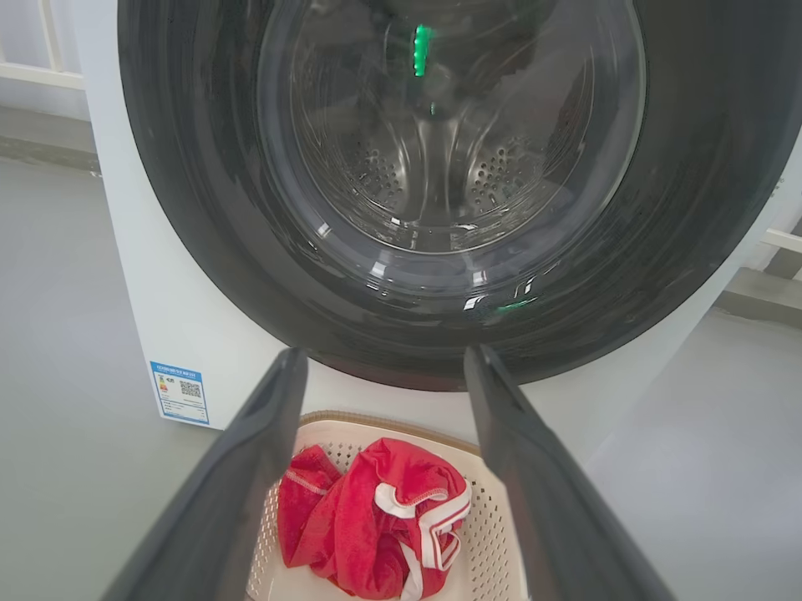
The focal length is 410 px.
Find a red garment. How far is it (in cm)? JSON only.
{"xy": [368, 520], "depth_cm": 39.3}
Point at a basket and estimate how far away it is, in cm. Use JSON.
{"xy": [487, 578], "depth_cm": 43.6}
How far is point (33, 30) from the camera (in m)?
0.970
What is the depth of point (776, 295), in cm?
122.4
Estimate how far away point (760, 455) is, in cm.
75.5
